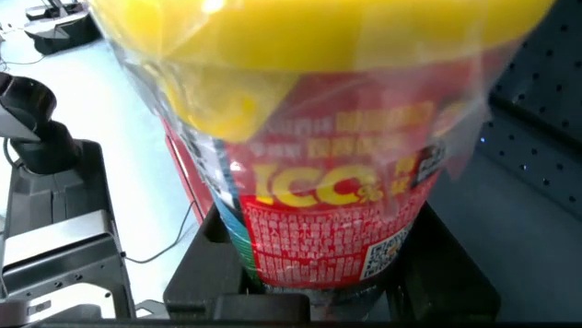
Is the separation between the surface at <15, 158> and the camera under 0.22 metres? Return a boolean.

false

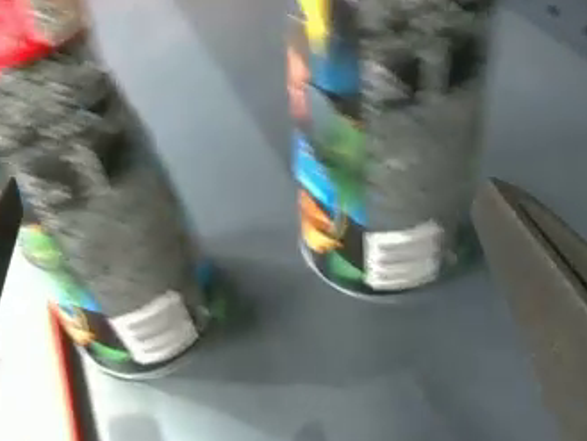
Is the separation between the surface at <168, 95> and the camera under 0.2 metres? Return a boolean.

false

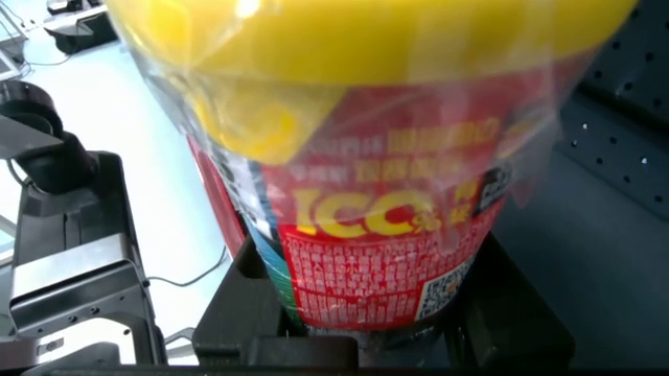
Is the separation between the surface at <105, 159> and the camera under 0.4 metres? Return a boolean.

false

